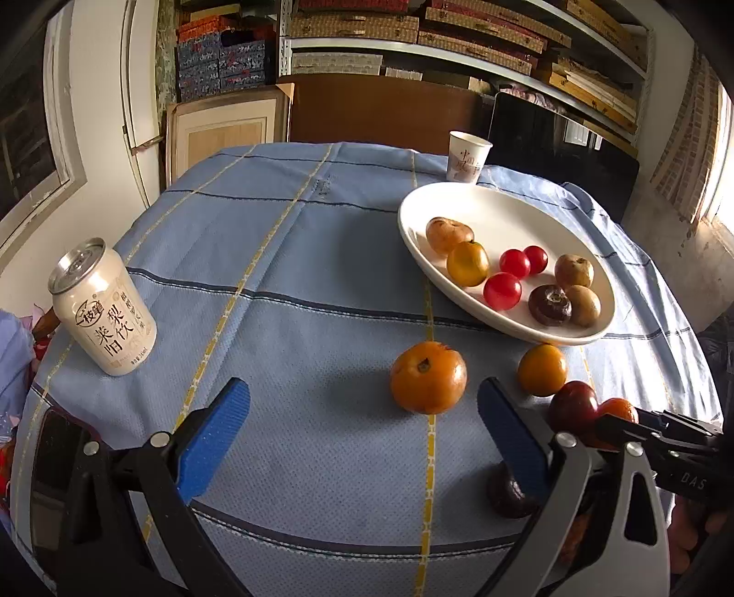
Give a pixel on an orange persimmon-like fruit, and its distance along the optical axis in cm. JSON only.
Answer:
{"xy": [427, 376], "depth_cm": 14.8}

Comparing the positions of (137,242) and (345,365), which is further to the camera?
(137,242)

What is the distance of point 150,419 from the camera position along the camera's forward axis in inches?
5.49

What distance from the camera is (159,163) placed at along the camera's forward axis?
3.419ft

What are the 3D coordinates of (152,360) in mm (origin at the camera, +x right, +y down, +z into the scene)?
(-161, 44, 169)

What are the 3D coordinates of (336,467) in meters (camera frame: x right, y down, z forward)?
(-0.015, 0.093, 0.140)

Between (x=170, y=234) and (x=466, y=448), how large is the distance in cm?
35.2

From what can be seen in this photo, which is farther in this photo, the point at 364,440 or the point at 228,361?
the point at 228,361

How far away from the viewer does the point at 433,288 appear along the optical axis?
24.4 cm

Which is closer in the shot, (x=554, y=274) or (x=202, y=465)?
(x=202, y=465)

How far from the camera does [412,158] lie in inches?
18.98

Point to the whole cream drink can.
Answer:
(103, 307)

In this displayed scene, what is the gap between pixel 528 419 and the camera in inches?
3.02

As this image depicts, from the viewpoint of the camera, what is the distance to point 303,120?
1037 millimetres

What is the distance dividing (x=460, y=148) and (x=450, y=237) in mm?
243

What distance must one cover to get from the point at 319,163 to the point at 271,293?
1.024 feet

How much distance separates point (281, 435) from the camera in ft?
0.493

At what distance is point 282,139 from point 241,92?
0.342 metres

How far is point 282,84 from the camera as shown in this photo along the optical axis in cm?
90.1
